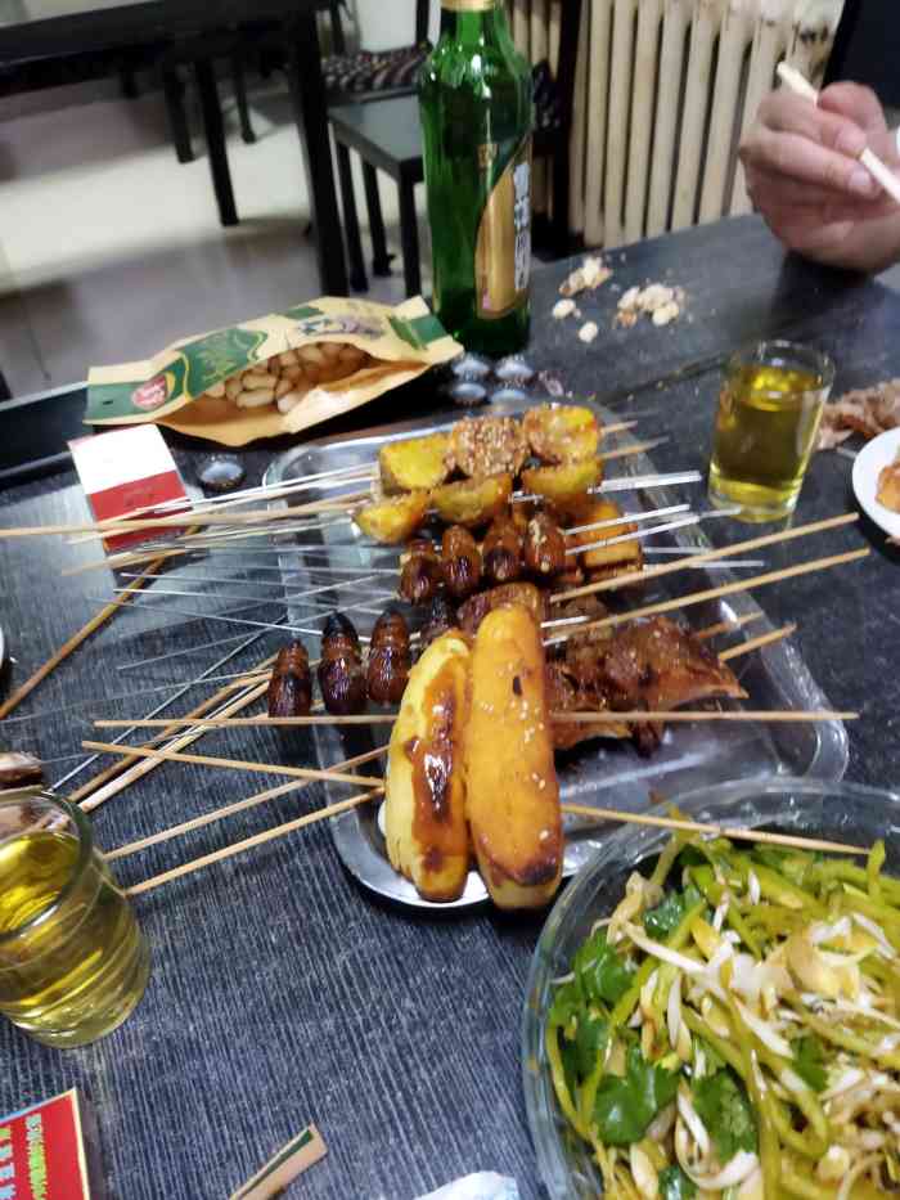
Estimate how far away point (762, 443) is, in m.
0.503
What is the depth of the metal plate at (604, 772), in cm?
49.6
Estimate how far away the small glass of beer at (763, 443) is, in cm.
53.1
